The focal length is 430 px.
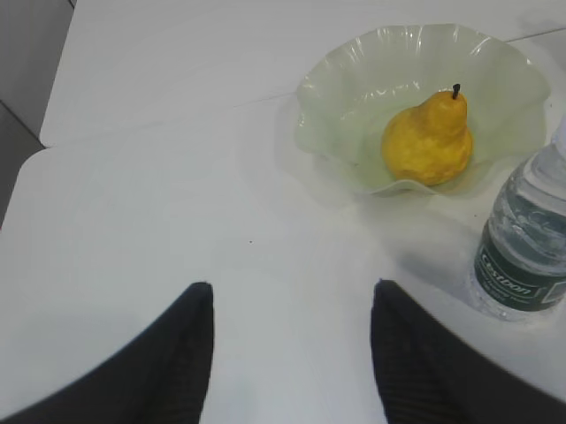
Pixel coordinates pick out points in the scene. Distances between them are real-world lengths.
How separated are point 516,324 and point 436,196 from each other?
121 mm

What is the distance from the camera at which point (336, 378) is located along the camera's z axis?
1.018ft

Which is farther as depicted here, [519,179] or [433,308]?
[433,308]

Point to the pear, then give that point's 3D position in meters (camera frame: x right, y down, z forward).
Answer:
(429, 142), at (0.115, -0.044, 0.346)

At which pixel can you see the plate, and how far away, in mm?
[354,79], 457 mm

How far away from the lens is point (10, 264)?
1.399 ft

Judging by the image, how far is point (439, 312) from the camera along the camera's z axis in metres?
0.33

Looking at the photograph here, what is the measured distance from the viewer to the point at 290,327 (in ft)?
1.11

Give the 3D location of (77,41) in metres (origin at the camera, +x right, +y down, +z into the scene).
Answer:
(-0.308, -0.234, 0.655)

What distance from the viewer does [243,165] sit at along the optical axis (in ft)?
1.47

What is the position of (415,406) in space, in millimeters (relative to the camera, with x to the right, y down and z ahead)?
(26, 42, 87)

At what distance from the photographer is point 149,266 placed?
0.40m

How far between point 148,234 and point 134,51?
31.8 cm

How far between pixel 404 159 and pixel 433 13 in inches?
11.22

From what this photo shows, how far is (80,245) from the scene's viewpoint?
424mm

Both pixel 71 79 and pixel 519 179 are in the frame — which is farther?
pixel 71 79

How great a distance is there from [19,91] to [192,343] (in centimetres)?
119.4

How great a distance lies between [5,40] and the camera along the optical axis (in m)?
0.96

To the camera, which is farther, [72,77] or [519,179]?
[72,77]
